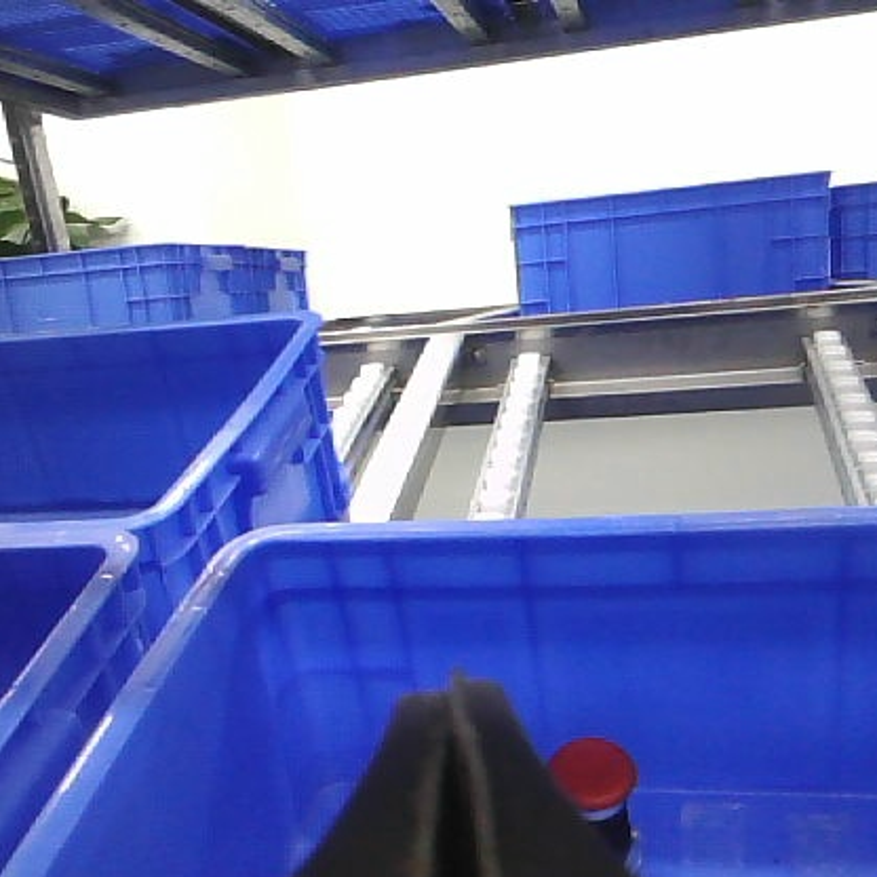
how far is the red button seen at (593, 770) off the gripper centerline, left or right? In the left-right direction, the red button seen at (593, 770) is displaced from the claw by 6.6 cm right.
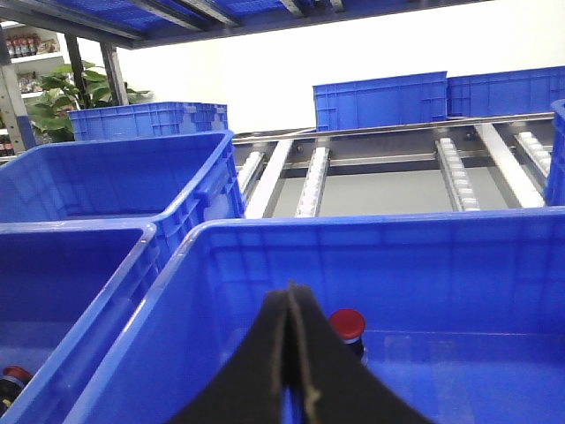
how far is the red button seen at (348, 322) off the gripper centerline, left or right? In the left-right direction, the red button seen at (348, 322) is displaced from the claw by 6.6 cm right.
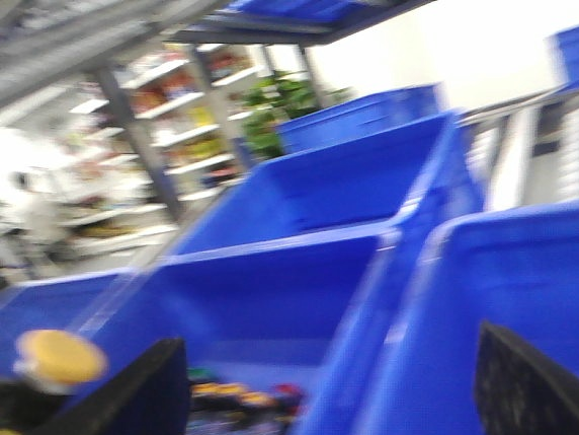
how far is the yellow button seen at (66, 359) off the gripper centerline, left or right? In the left-right direction, the yellow button seen at (66, 359) is displaced from the claw by 13.1 cm left.
